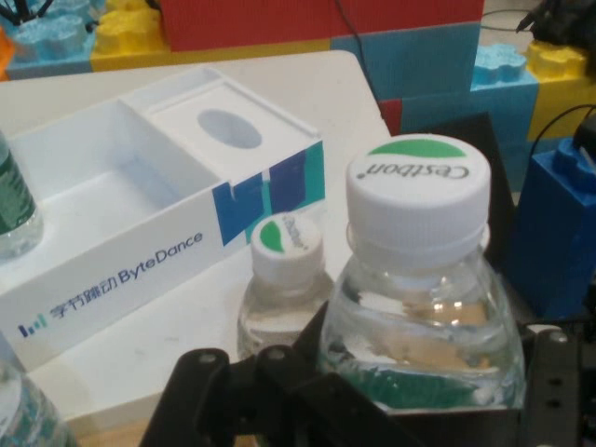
Prompt: Any idea how far pixel (x=211, y=35) is from the open white ByteDance box at (x=130, y=271)? I need it in centimetres. A rough figure will do.
Response: 72

Prompt: Does the open white ByteDance box at (x=130, y=271) or pixel (x=552, y=137) sit farther from the camera?
Response: pixel (x=552, y=137)

Prompt: How far is pixel (x=400, y=101) from me, looking through this camera? I need it in centimetres. A rough figure will do.
Response: 120

Prompt: From where the camera is, is pixel (x=238, y=168) the more distant one compared to pixel (x=306, y=121)? Write 1 for yes and 0 for no.
Response: 0

Prompt: What's the camera depth reading for pixel (x=78, y=149)? I need it in centimetres. A rough figure will do.
Response: 57

Prompt: How far is pixel (x=238, y=168) from pixel (x=78, y=149)? I need it in centimetres. A rough figure will do.
Response: 19

Prompt: Is the camera more than 200 centimeters away from pixel (x=211, y=35)? Write 1 for yes and 0 for no.
Response: 0

Prompt: Give me the direct distance from pixel (x=550, y=273) to pixel (x=400, y=101). I need it in centimetres. A rough figure will do.
Response: 45

